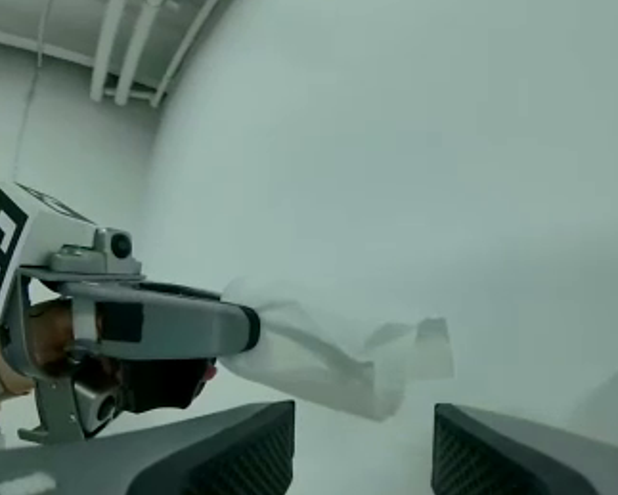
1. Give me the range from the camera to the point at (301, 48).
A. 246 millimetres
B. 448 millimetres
B
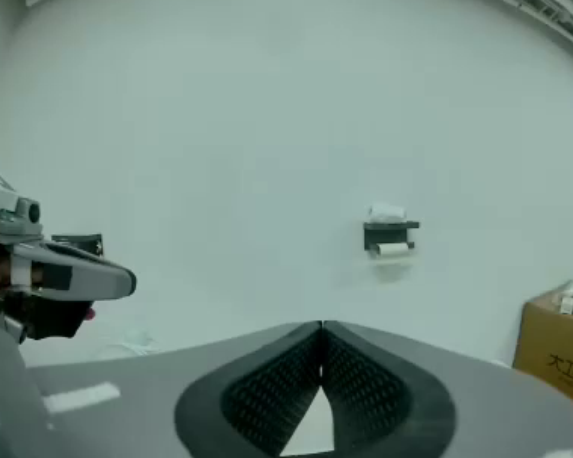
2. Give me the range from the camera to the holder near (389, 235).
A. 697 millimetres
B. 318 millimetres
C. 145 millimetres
A
